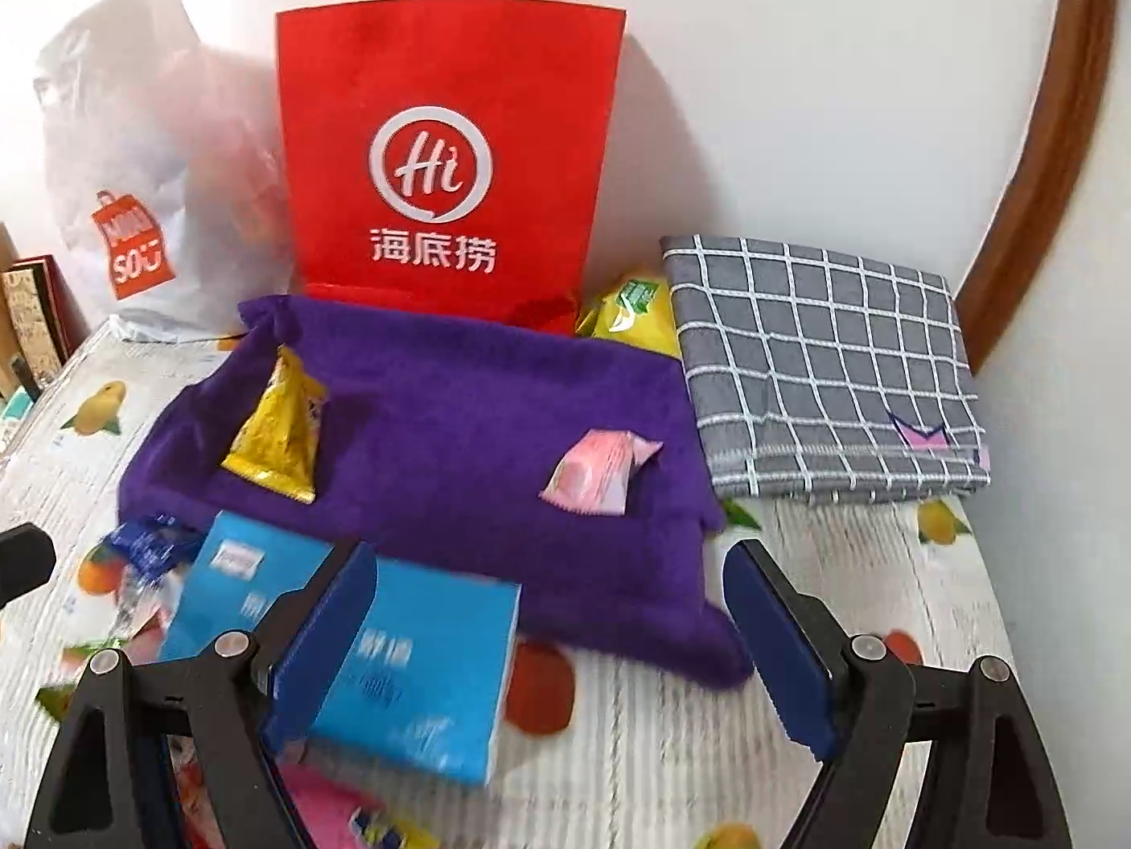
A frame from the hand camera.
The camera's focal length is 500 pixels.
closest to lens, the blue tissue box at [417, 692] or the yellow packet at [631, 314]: The blue tissue box
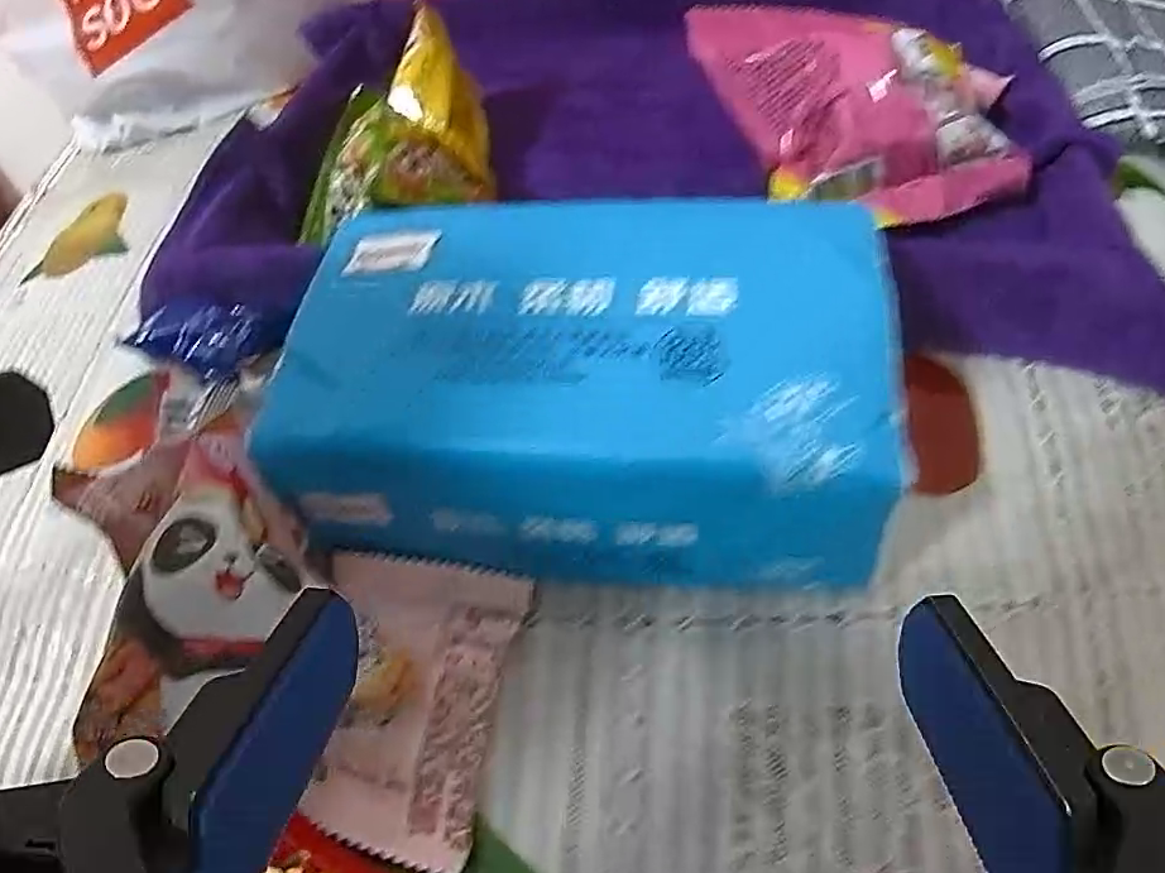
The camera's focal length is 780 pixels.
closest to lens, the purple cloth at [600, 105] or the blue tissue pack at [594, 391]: The blue tissue pack
